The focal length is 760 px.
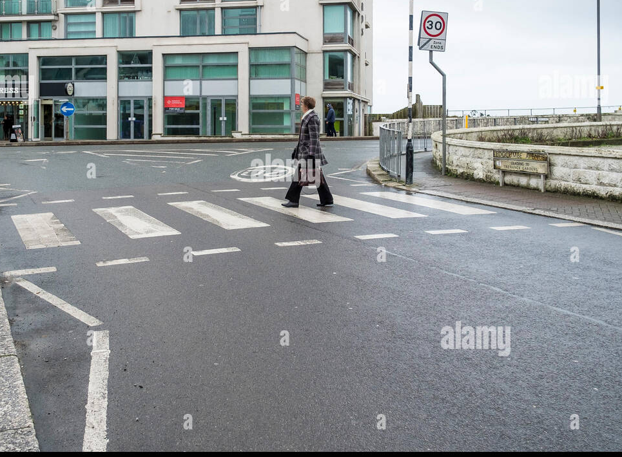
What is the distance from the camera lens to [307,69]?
166 feet

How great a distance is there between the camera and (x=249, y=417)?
13.3 feet

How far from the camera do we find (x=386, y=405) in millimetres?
4250

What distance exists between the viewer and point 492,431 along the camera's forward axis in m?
3.93

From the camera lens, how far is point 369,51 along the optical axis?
6305cm

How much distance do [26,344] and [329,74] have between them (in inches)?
1834

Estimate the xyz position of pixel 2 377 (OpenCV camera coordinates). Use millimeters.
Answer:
(-1891, 915, 4627)

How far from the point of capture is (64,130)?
155ft

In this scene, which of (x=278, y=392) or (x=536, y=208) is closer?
(x=278, y=392)

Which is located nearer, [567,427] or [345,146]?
[567,427]

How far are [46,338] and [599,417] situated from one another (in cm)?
374

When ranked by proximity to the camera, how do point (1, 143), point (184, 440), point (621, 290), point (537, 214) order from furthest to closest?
1. point (1, 143)
2. point (537, 214)
3. point (621, 290)
4. point (184, 440)

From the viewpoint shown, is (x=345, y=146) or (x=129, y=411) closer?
(x=129, y=411)

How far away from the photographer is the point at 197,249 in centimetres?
894

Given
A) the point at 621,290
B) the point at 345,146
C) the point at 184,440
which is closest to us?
the point at 184,440

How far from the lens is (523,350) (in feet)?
17.3

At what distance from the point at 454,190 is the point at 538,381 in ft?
35.1

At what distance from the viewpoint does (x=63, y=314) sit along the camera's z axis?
6.15 metres

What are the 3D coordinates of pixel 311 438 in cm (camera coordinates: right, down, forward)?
(0, 105, 383)

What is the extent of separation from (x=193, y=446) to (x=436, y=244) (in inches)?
242

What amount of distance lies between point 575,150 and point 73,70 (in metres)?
42.4

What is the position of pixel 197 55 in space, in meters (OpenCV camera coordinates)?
(-7.30, -11.17, 48.19)

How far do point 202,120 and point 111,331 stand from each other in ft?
142
